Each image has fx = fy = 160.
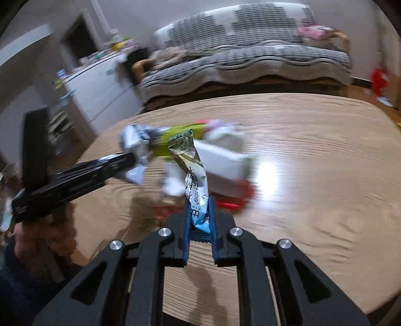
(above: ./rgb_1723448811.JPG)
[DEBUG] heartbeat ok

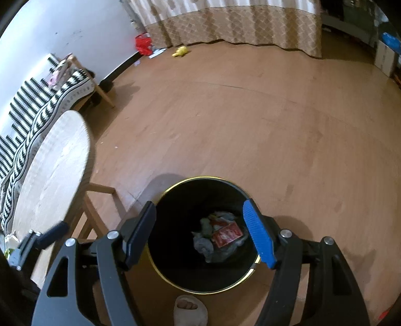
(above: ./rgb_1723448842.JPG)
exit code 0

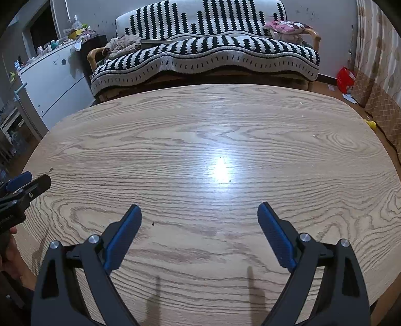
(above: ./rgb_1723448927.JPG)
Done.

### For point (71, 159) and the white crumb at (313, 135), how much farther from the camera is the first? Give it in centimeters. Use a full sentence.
Along the optical axis, point (71, 159) lies beyond the white crumb at (313, 135) by 4.1 centimetres.

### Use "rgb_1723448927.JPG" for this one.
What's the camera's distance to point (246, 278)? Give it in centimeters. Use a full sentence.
The image puts point (246, 278) at a depth of 12.7 centimetres.

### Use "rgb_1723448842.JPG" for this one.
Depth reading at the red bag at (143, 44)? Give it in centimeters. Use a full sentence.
The range from the camera to the red bag at (143, 44) is 155.9 centimetres.

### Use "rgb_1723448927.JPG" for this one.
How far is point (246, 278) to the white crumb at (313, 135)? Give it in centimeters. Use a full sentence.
The 3D distance between point (246, 278) and the white crumb at (313, 135) comes to 26.4 centimetres.

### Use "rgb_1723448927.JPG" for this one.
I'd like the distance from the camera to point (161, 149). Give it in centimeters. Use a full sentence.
The camera is separated from point (161, 149) by 25.6 centimetres.

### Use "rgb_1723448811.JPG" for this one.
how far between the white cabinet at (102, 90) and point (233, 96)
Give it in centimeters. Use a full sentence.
The direct distance between the white cabinet at (102, 90) and point (233, 96) works out to 140.2 centimetres.

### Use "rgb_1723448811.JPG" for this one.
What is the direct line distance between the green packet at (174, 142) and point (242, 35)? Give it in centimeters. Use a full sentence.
The green packet at (174, 142) and point (242, 35) are 147.3 centimetres apart.

